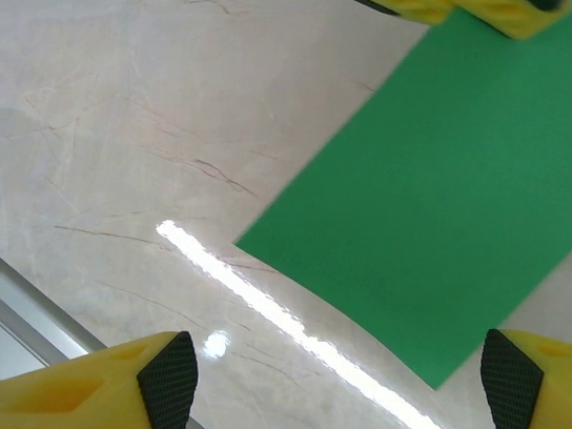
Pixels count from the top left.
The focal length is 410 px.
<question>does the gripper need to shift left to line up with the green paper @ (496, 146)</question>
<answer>No.</answer>
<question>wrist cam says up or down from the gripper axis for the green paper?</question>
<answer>up</answer>
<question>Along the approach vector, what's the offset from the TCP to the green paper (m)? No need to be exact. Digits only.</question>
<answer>0.08</answer>
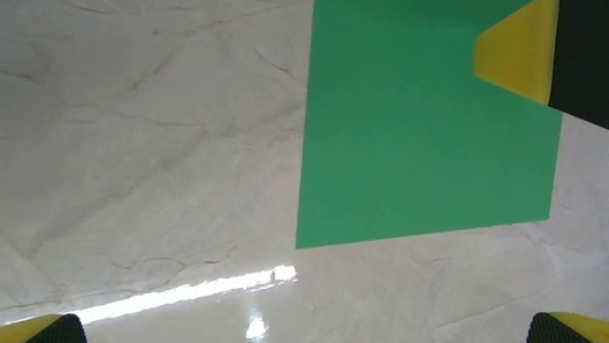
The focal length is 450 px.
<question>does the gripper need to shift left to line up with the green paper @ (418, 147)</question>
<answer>No.</answer>
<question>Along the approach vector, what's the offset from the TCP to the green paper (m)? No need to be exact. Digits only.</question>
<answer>0.13</answer>
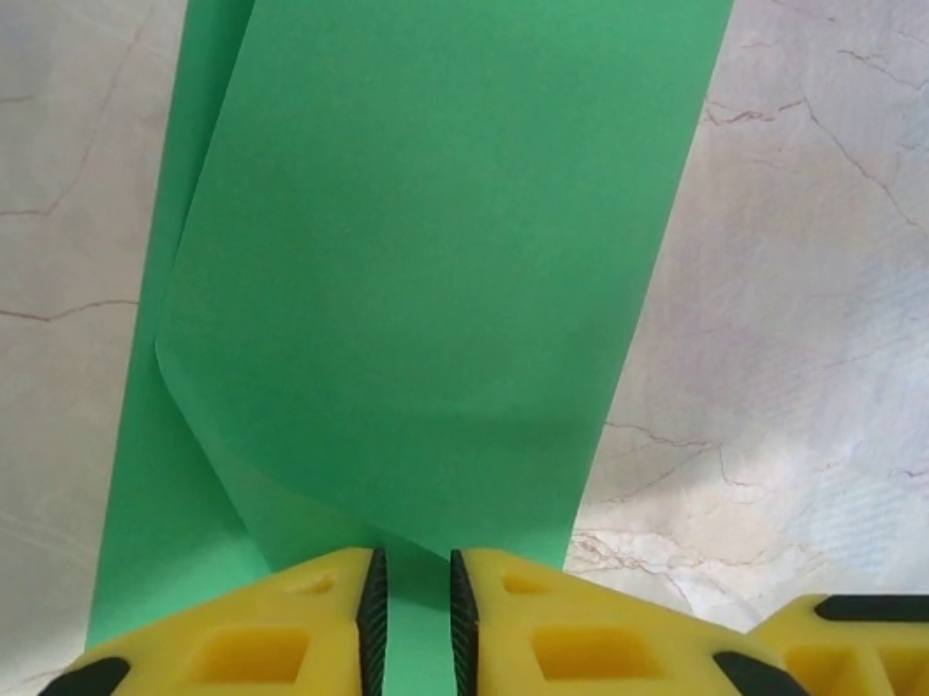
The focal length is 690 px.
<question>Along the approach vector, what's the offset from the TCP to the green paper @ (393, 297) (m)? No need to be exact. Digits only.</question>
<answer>0.03</answer>
